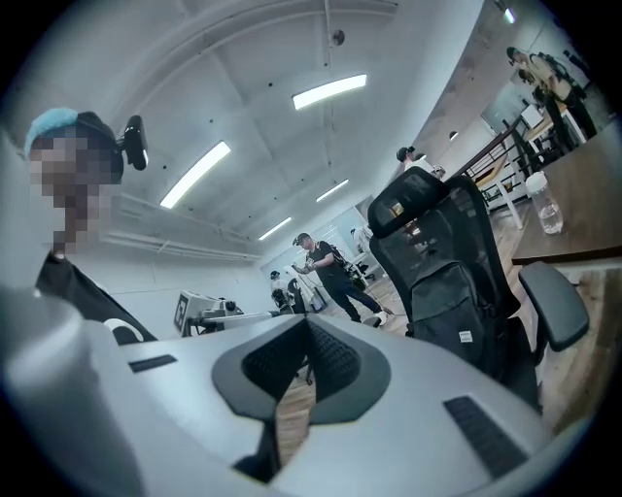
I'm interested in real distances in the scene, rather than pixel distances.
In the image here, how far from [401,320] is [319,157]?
179.92 inches

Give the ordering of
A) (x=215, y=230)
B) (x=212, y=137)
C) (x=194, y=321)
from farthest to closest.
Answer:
(x=215, y=230)
(x=212, y=137)
(x=194, y=321)

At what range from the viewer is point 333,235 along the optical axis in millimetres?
5211

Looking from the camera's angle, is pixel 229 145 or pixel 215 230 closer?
pixel 229 145

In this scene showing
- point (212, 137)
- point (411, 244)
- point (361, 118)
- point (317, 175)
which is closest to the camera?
point (411, 244)

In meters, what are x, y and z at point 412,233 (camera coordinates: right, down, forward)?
(0.424, -0.051, 0.546)

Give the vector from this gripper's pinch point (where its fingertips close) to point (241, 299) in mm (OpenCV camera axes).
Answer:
(-2085, 1561, 3891)

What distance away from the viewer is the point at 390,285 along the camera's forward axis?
2.938 metres

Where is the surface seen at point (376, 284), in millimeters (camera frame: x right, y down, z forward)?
(1694, 1032, 3584)

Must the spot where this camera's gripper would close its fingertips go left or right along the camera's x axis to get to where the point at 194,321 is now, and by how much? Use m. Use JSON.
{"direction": "left", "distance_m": 0.156}

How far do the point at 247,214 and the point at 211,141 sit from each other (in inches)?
109.02

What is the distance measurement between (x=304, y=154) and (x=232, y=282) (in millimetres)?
4307

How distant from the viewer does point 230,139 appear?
2242 mm

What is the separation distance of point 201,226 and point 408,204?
4.576 m

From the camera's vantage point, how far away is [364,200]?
526.6cm

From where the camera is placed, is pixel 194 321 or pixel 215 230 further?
pixel 215 230

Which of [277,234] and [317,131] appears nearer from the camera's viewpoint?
[317,131]

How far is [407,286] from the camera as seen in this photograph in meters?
0.583

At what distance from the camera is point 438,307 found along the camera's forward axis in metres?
0.333

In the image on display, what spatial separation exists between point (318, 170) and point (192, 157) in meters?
3.722

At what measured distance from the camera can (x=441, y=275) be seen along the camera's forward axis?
34.8 centimetres

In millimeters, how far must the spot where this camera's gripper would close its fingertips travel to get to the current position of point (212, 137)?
3264

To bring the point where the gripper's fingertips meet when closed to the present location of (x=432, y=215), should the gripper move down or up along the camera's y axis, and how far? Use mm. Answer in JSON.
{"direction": "up", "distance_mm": 171}

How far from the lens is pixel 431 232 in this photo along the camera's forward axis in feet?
1.588

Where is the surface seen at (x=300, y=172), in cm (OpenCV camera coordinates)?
(-34.2, -231.0, 433.8)

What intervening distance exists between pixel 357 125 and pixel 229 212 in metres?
4.432

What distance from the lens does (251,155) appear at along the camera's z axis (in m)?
2.868
